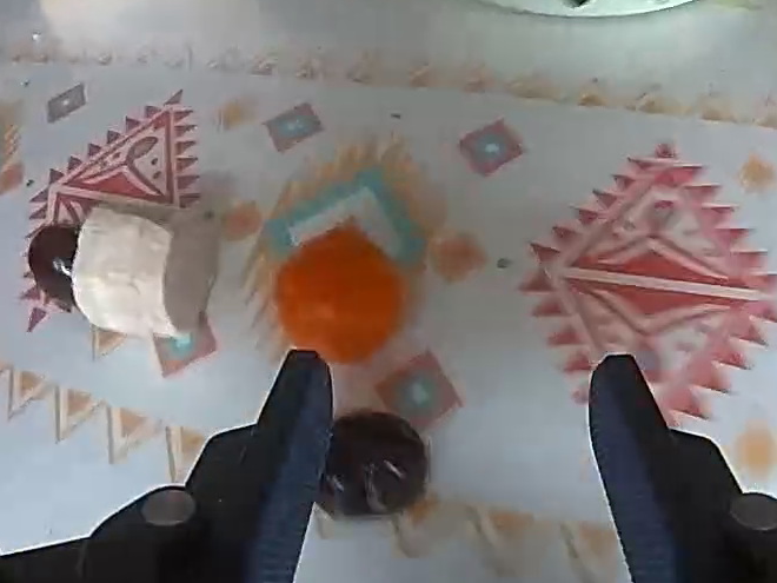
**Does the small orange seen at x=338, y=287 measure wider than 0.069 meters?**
No

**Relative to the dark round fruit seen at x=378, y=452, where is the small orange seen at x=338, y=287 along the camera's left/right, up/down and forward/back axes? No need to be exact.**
0.01 meters to the left, then 0.03 meters up, then 0.02 meters forward

